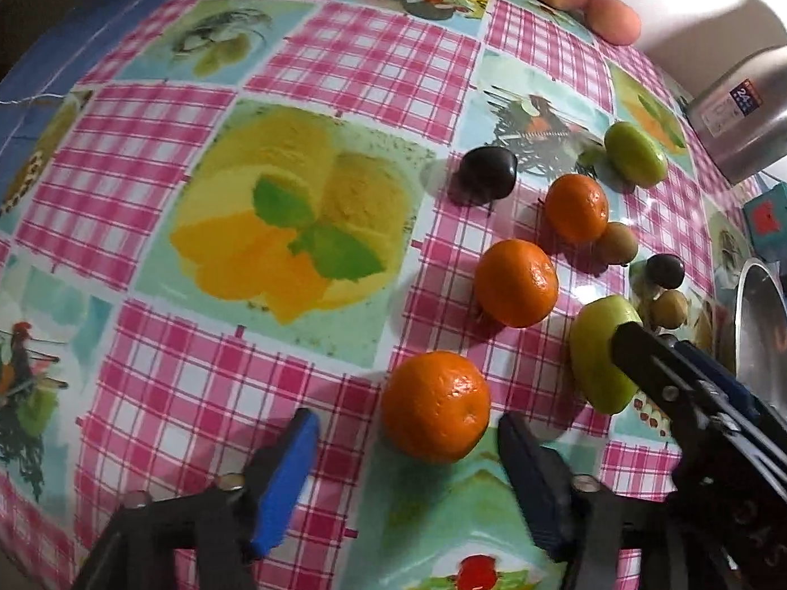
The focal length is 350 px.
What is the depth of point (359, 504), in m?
0.118
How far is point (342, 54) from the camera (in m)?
0.162
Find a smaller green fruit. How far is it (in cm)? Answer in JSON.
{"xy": [634, 152], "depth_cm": 16.5}
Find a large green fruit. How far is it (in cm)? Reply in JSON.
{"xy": [600, 379], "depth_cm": 12.6}
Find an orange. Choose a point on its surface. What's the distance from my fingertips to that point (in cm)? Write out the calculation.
Where the fingertips would meet: pixel (403, 412), depth: about 13.1 cm
Orange: pixel (437, 394), depth: about 10.4 cm
Ahead = object depth - fingertip depth = 10.4 - 13.1 = -2.7 cm
Right of the fingertips: about 1.0 cm
Down from the fingertips: about -1.3 cm
Total distance = sqrt(ahead^2 + right^2 + down^2) = sqrt((-2.7)^2 + 1.0^2 + (-1.3)^2) = 3.2 cm
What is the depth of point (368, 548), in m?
0.113
